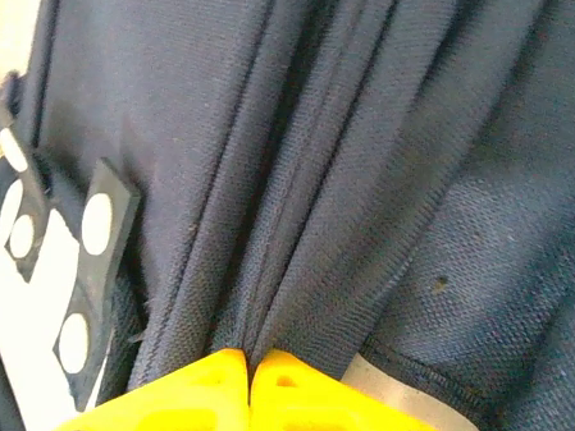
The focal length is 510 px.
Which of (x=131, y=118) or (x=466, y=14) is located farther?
(x=131, y=118)

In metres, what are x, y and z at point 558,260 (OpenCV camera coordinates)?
(0.056, 0.009, 0.109)

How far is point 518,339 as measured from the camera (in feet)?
0.356

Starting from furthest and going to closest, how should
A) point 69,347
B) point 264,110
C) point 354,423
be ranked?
point 69,347, point 264,110, point 354,423

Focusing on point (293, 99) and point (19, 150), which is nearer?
point (293, 99)

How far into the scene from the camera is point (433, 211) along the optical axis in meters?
0.109

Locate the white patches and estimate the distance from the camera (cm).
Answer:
(30, 299), 16.4 cm

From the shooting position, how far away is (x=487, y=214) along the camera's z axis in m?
0.111

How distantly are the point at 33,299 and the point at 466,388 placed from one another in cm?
13.2

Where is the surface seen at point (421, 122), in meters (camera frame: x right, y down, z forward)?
(0.028, -0.019, 0.106)

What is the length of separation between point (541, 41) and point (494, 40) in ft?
0.047

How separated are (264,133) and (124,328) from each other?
0.063 meters

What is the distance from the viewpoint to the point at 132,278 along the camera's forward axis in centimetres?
13.3

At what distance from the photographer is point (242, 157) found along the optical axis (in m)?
0.096

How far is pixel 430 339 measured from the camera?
111mm

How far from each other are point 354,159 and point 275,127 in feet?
0.053

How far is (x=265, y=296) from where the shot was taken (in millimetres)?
97

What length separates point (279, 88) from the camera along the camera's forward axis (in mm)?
95
